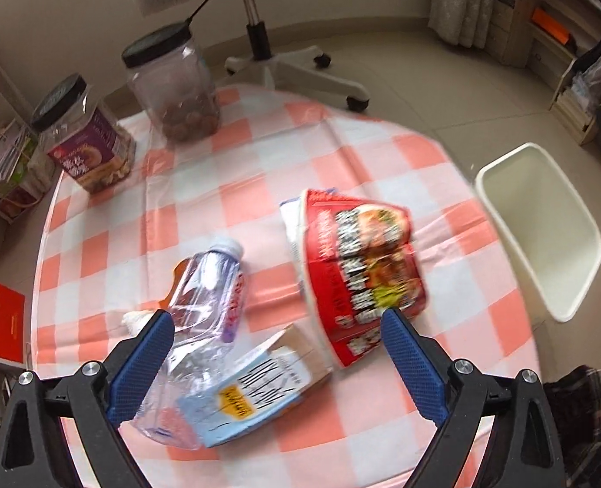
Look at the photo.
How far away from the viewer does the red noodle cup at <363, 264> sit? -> 183 mm
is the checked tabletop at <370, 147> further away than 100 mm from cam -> yes
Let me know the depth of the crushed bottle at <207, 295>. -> 189 mm
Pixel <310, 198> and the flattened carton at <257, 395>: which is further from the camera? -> pixel <310, 198>
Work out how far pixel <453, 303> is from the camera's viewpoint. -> 216 mm
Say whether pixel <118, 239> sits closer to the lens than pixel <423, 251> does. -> no
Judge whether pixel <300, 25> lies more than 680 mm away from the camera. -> yes
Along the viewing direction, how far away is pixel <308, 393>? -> 179 mm
